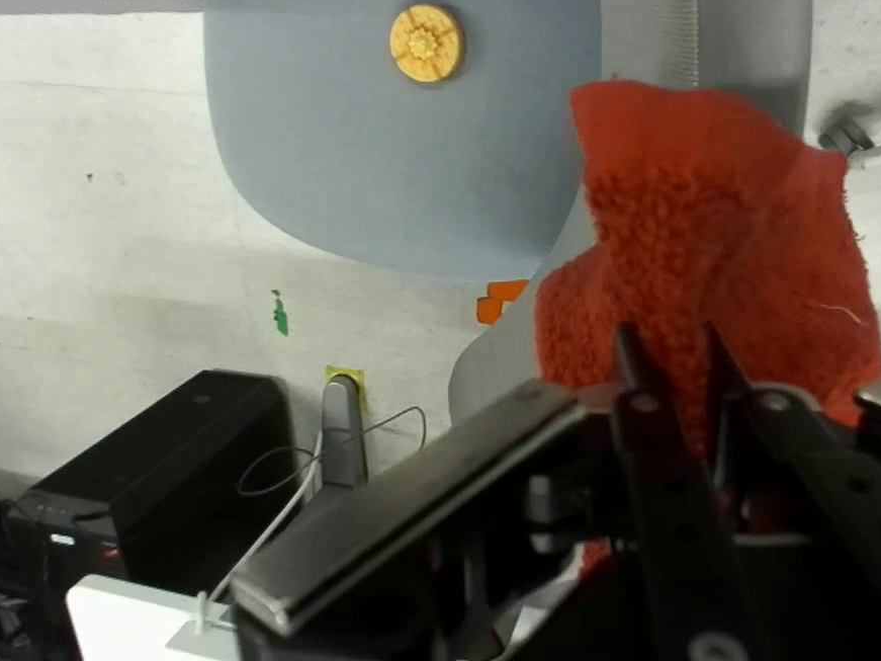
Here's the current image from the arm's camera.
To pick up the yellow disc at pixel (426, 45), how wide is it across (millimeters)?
73

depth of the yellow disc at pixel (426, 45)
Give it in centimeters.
71.2

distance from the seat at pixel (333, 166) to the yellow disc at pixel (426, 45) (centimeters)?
17.3

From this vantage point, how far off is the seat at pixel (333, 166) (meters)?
0.794

